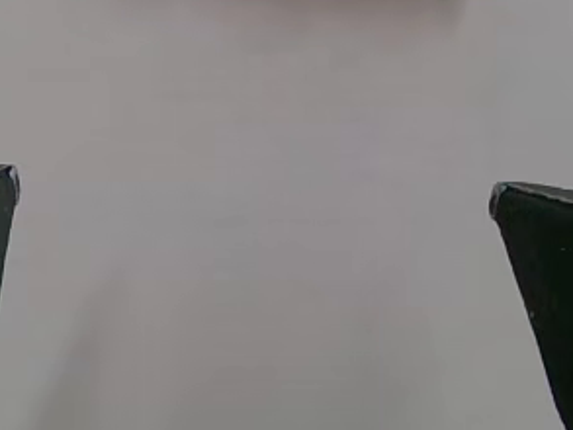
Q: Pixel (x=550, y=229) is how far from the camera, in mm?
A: 93 mm
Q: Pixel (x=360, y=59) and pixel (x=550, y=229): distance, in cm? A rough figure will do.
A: 18 cm
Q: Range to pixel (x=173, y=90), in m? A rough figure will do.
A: 0.24 m
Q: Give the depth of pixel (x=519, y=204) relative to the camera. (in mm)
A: 99 mm
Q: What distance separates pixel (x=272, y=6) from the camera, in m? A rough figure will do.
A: 0.26 m
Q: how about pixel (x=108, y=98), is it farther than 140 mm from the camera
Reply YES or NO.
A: YES
